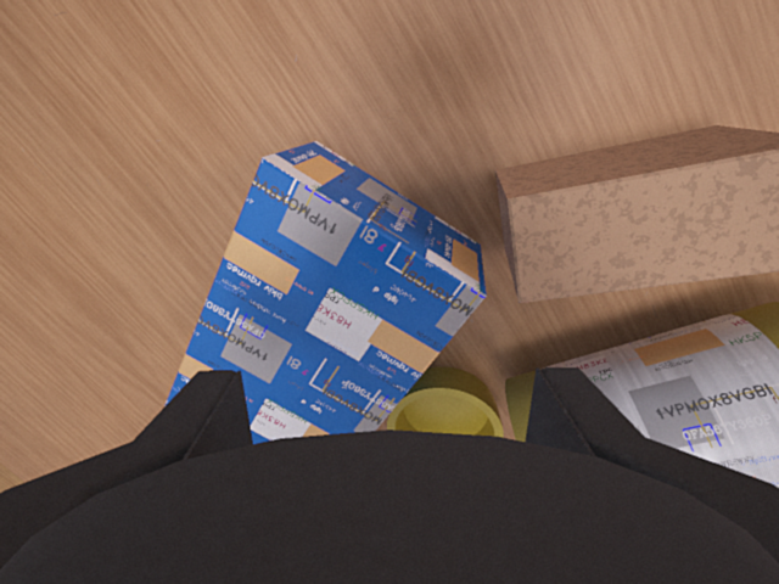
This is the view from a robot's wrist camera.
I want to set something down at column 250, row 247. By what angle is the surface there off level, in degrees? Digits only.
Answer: 0
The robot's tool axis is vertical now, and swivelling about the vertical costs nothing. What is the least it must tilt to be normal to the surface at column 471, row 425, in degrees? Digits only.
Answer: 0
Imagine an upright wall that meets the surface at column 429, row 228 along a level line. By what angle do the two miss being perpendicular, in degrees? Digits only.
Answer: 90
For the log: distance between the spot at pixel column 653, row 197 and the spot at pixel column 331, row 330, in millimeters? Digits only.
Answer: 100
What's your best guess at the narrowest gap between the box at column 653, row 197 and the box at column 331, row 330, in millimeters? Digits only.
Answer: 9
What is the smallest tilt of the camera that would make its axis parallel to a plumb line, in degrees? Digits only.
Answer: 28
